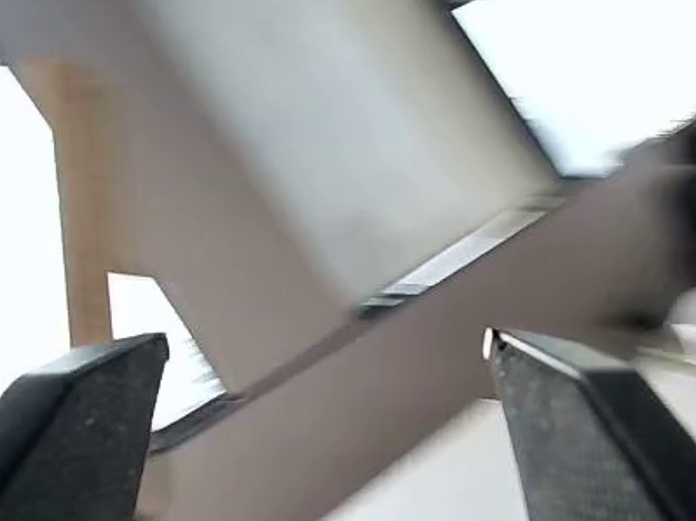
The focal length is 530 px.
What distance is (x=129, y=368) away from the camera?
85 mm

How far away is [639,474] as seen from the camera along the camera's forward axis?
2.24 inches

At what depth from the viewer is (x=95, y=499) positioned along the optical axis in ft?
0.235

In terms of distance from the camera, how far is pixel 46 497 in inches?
2.43

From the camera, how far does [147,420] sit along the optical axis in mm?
90

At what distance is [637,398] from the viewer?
0.216 ft

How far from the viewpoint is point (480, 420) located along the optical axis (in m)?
0.908

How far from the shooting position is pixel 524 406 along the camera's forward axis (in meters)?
0.084
